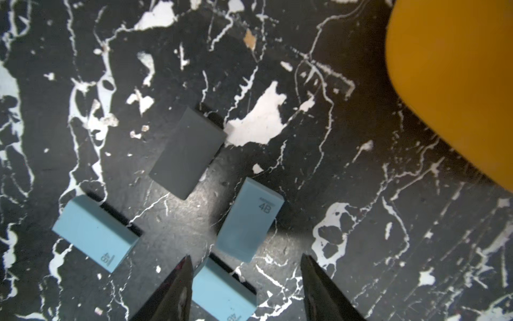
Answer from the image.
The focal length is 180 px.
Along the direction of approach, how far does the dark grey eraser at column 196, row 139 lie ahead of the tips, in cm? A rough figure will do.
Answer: 3 cm
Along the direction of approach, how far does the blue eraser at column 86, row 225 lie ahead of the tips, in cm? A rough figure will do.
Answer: 2 cm
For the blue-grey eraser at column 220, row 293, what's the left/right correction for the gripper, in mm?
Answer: left by 19 mm
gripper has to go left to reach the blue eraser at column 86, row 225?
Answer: yes
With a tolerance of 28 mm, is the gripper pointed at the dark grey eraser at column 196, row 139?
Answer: no
